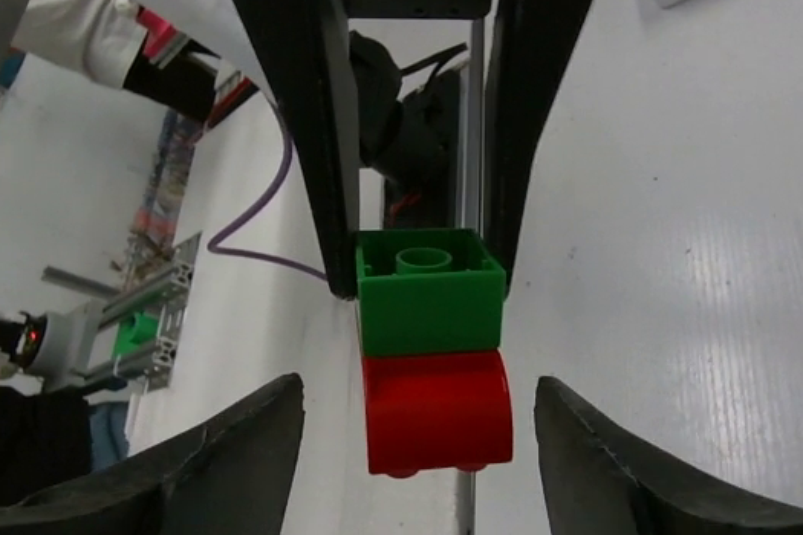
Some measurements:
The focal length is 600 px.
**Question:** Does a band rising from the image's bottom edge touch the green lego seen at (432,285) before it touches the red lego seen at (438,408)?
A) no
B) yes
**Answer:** A

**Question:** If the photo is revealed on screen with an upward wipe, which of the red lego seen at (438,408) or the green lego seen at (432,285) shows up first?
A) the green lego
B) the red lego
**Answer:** B

